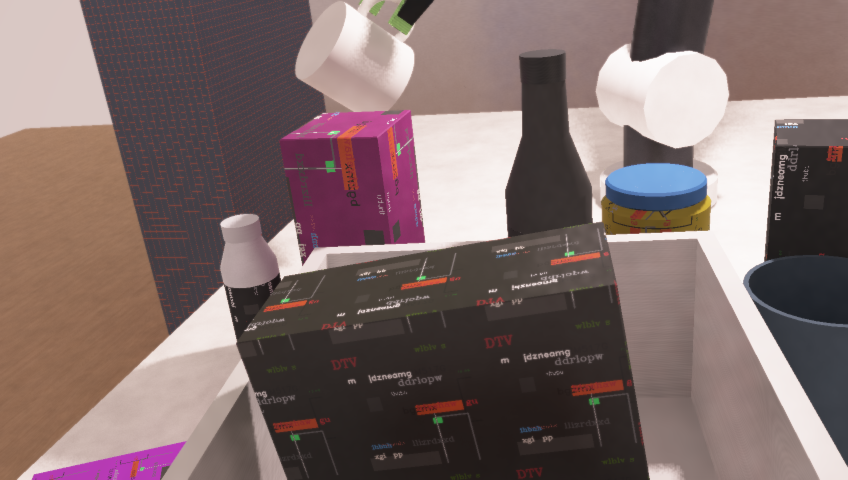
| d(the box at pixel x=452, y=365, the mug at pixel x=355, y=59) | 17.5 in |
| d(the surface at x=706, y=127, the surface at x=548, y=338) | 22.7 in |
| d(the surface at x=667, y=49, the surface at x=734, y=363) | 18.6 in |
